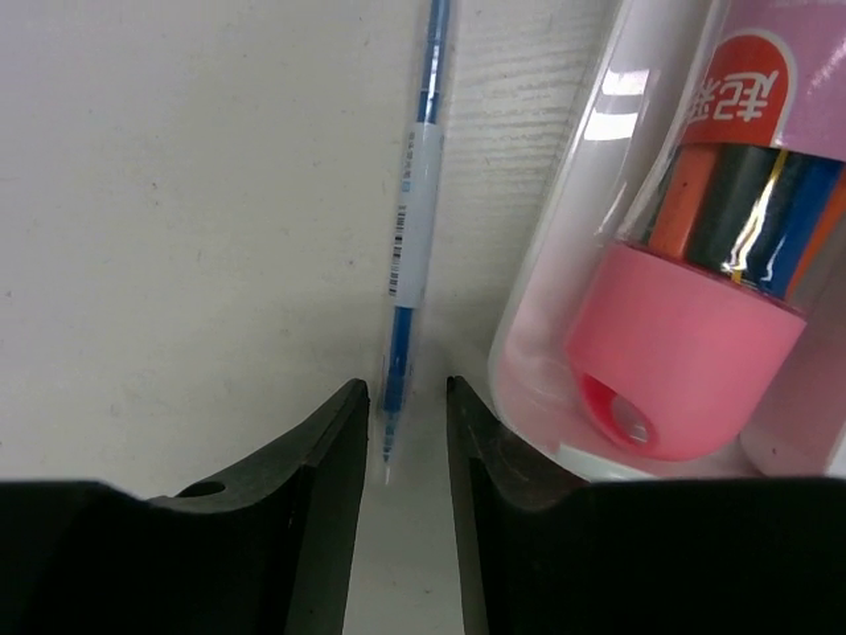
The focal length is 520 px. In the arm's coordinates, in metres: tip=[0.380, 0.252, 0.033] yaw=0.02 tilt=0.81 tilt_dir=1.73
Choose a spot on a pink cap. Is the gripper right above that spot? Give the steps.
Pink cap: at (688, 344)
Spot straight below the gripper: (409, 386)
Gap right in the image: about 0.062 m
Gap up in the image: about 0.018 m
Image right, in the arm's axes = (cos(yaw), sin(yaw)) = (cos(0.02), sin(0.02)) = (1.000, 0.020)
Image up, in the arm's axes = (-sin(yaw), cos(yaw)) = (-0.020, 1.000)
Move = gap right * image right + gap up * image up = 0.062 * (1.000, 0.020) + 0.018 * (-0.020, 1.000) = (0.062, 0.019) m
Goal = tip + move = (0.380, 0.252) + (0.062, 0.019) = (0.442, 0.271) m
Length of the move = sqrt(0.062^2 + 0.019^2) = 0.065 m
Lined up (within 0.02 m)? 0.065 >= 0.02, so no
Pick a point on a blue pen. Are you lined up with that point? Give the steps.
Blue pen: at (421, 199)
Spot straight below the gripper: (409, 386)
Gap right in the image: about 0.004 m
Gap up in the image: about 0.053 m
Image right, in the arm's axes = (cos(yaw), sin(yaw)) = (cos(0.02), sin(0.02)) = (1.000, 0.020)
Image up, in the arm's axes = (-sin(yaw), cos(yaw)) = (-0.020, 1.000)
Move = gap right * image right + gap up * image up = 0.004 * (1.000, 0.020) + 0.053 * (-0.020, 1.000) = (0.003, 0.053) m
Goal = tip + move = (0.380, 0.252) + (0.003, 0.053) = (0.383, 0.305) m
Length of the move = sqrt(0.003^2 + 0.053^2) = 0.053 m
Lined up (within 0.02 m)? 0.053 >= 0.02, so no
